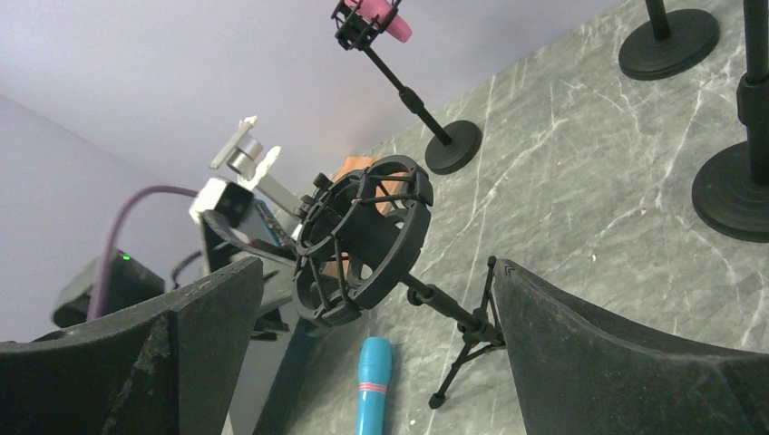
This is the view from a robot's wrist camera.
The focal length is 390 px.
From the fingertips, the distance to the blue microphone comes to 40.7 centimeters.
